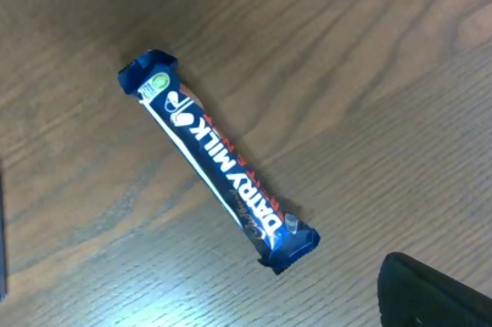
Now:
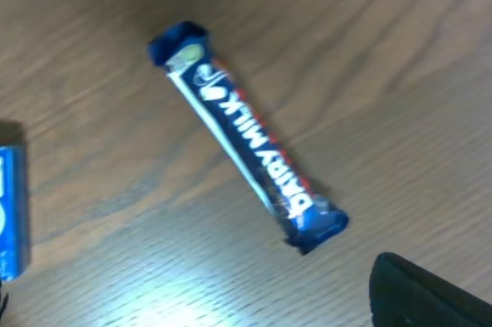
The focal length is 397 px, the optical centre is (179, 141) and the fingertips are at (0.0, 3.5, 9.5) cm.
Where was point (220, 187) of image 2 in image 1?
[194, 209]
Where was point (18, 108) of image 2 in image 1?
out of view
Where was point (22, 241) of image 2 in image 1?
out of view
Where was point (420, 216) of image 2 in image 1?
[389, 231]
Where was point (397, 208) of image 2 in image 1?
[366, 224]
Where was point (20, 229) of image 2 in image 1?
out of view
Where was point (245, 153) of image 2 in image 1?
[216, 177]
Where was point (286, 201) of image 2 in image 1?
[258, 221]
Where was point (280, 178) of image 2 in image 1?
[251, 199]
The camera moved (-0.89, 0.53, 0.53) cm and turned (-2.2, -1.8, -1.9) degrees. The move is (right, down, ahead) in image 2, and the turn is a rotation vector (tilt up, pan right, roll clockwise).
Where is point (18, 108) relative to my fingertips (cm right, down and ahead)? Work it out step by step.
Same point in image 1: out of view, so can't triangulate
Estimated depth ≈ 24.6 cm
Right of the camera = (x − centre x) × depth ÷ focal length = (18 − 179) × 24.6 ÷ 397 = -10.0 cm
Down from the camera = (y − centre y) × depth ÷ focal length = (108 − 141) × 24.6 ÷ 397 = -2.0 cm
From the fingertips = (right, down, depth) − fingertips = (-10.0, -2.0, 24.6) − (0.0, 3.5, 9.5) = (-10.0, -5.5, 15.1) cm
Between the fingers? no
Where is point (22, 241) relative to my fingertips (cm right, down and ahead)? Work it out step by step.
Same point in image 1: out of view, so can't triangulate
Estimated depth ≈ 23.6 cm
Right of the camera = (x − centre x) × depth ÷ focal length = (22 − 179) × 23.6 ÷ 397 = -9.3 cm
Down from the camera = (y − centre y) × depth ÷ focal length = (241 − 141) × 23.6 ÷ 397 = 5.9 cm
From the fingertips = (right, down, depth) − fingertips = (-9.3, 5.9, 23.6) − (0.0, 3.5, 9.5) = (-9.3, 2.4, 14.1) cm
Between the fingers? no
